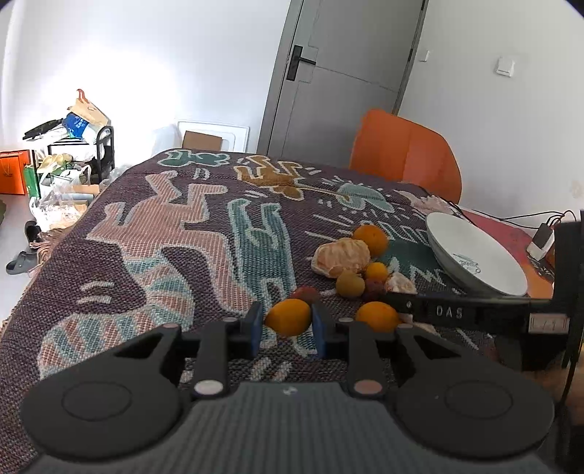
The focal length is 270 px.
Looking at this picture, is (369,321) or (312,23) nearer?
(369,321)

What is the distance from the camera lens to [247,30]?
4.010 ft

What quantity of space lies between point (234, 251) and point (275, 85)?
153.1 centimetres

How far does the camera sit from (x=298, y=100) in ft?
5.033

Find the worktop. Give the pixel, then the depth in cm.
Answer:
(164, 237), 26.4 cm

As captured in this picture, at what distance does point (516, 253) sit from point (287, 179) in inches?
23.48

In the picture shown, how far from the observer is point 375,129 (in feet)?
2.544

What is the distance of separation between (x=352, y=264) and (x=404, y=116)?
5.604 ft

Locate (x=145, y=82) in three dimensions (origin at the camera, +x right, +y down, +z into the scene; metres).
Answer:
(-0.892, -1.008, 1.299)

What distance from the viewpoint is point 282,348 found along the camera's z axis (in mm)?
194

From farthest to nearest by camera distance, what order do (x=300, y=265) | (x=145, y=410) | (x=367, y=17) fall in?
1. (x=367, y=17)
2. (x=300, y=265)
3. (x=145, y=410)

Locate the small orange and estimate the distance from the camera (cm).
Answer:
(288, 317), 13.6 cm

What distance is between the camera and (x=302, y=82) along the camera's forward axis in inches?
57.76

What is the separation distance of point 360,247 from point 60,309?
0.299m

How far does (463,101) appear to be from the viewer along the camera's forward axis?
3.411 ft

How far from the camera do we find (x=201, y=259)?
251 millimetres

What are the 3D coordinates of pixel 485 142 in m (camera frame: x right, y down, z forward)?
(0.898, -0.464, 0.932)

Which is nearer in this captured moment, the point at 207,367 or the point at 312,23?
the point at 207,367

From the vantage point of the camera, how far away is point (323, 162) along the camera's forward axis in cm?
179.8
